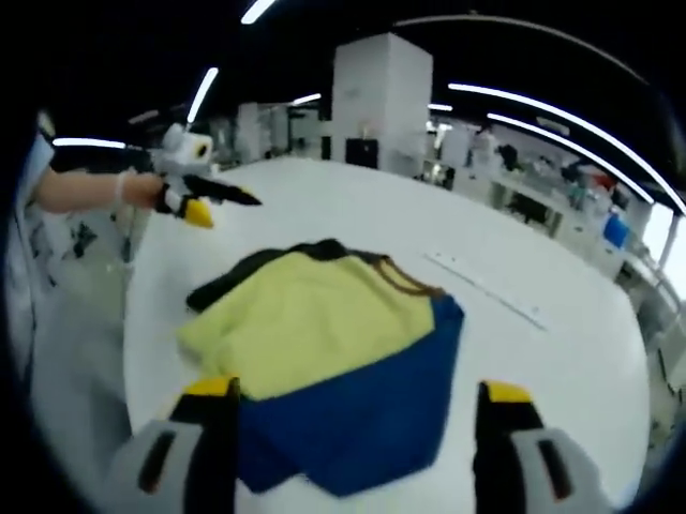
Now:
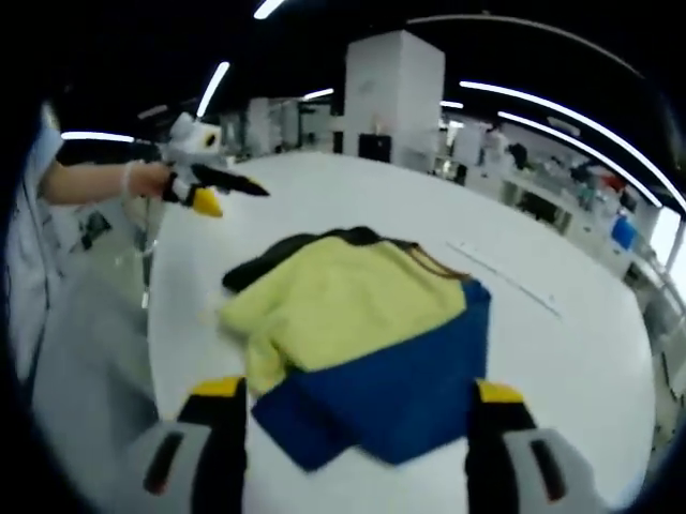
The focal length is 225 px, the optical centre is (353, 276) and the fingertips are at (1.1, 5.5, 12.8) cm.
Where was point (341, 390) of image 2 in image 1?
[288, 420]
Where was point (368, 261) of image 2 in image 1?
[332, 278]
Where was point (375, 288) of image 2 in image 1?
[335, 308]
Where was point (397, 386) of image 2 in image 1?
[346, 417]
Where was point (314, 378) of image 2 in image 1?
[262, 407]
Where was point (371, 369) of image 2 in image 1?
[319, 400]
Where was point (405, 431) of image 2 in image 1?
[351, 464]
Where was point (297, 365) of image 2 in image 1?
[244, 393]
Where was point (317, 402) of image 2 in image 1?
[263, 430]
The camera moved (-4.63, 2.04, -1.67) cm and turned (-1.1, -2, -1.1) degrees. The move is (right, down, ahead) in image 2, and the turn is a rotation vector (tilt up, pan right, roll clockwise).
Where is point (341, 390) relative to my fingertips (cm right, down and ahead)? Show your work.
Match in image 1: (288, 420)
Lens distortion: too large to triangulate
Depth by eye ≈ 18.2 cm
Right of the camera ≈ -1.1 cm
Down from the camera ≈ 10.1 cm
Offset = (right, down, depth) - fingertips = (-1.1, 10.1, 18.2) - (1.1, 5.5, 12.8) = (-2.2, 4.6, 5.4) cm
If I closed now, would that point be between the fingertips? no
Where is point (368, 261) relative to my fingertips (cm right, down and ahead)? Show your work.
Match in image 1: (332, 278)
Lens distortion: small
Corrected for the turn = (332, 278) rotated by (1.1, 2, 1.1) degrees = (340, 273)
Disparity in x = 340 - 368 = -28 px
Pixels from centre = 340 - 353 = -13 px
Depth = (focal length * move right - pixels from centre * move ahead) / disparity = (225 * (-4.63) - (-13) * (-1.67)) / (-28) = (-1041.75 - 21.71) / (-28) = -1063.46 / (-28) = 38.0 cm
Right of the camera = (x - centre x) * depth / focal length = (368 - 353) * 38.0 / 225 = 2.5 cm
Down from the camera = (y - centre y) * depth / focal length = (261 - 276) * 38.0 / 225 = -2.5 cm
Offset = (right, down, depth) - fingertips = (2.5, -2.5, 38.0) - (1.1, 5.5, 12.8) = (1.4, -8.0, 25.2) cm
If I closed now, would that point be between the fingertips? no
